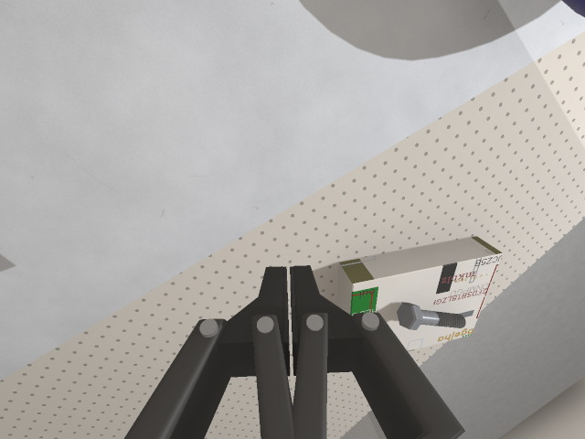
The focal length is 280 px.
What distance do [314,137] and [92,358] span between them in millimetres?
239

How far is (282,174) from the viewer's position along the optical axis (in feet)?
0.604

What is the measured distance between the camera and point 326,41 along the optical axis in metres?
0.154

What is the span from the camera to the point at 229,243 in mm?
200

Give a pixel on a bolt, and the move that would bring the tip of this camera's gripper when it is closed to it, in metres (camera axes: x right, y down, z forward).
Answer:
(418, 317), offset (0.098, 0.051, 0.113)

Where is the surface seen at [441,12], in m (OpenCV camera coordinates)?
(0.086, -0.119, 0.160)

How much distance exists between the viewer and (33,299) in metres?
0.185

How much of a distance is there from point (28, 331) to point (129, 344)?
0.064m

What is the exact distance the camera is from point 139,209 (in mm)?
174

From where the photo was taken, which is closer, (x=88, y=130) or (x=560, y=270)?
(x=88, y=130)

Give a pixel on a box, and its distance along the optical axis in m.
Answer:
(423, 284), 0.225 m

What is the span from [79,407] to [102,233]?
17.9 centimetres

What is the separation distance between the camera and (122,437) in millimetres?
273

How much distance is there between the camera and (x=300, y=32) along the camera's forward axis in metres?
0.149

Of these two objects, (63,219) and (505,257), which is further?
(505,257)

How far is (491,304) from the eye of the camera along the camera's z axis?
1933 millimetres

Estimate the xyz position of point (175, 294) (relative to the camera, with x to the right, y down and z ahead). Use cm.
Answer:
(-8.8, 5.6, 20.9)

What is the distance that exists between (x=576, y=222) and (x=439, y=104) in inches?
8.69

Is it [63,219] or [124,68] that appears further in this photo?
[63,219]
